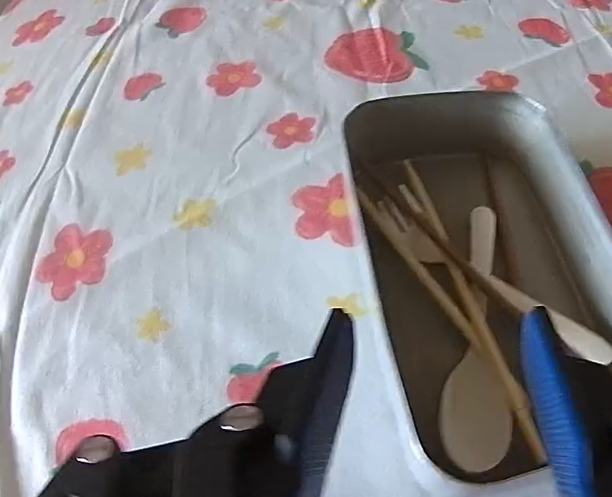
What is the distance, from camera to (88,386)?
0.25 meters

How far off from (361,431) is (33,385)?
18.5cm

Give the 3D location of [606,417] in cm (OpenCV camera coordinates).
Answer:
(4.8, 3.0, 7.1)

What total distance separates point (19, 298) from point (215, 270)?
13.6 centimetres

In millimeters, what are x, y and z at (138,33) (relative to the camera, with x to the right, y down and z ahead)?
(-171, -195, 435)

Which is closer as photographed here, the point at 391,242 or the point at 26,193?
the point at 391,242

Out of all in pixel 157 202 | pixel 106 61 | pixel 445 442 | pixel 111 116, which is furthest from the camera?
pixel 106 61

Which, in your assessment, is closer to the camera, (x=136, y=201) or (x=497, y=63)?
(x=136, y=201)

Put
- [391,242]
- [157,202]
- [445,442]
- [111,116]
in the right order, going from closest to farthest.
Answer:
[445,442]
[391,242]
[157,202]
[111,116]

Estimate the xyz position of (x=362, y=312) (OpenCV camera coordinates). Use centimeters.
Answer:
(2.9, 3.3, 26.3)

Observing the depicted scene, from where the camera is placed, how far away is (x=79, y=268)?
29.4cm

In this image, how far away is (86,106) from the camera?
38.1 cm

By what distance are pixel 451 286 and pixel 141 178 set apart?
0.21 m

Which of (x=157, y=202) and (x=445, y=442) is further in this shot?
(x=157, y=202)

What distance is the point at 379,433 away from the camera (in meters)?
0.23

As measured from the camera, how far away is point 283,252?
0.29m

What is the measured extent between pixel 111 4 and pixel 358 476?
0.51 meters

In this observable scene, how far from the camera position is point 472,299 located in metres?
0.25

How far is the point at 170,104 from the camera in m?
0.37

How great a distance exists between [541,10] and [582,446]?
0.48 m

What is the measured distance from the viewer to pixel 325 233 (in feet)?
0.96

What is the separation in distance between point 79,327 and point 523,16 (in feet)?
1.49

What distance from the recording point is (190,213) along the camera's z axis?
0.31 metres
